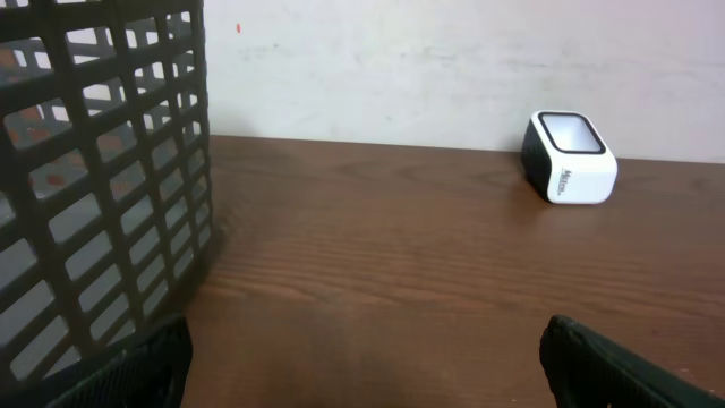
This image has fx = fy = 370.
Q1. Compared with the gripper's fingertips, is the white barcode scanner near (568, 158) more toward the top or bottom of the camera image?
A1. Top.

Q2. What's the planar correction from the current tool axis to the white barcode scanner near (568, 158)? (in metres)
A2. Right by 0.243 m / down by 0.070 m.

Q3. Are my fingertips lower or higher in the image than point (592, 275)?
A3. Lower.

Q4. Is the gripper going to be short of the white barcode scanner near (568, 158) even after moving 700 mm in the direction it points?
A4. No.

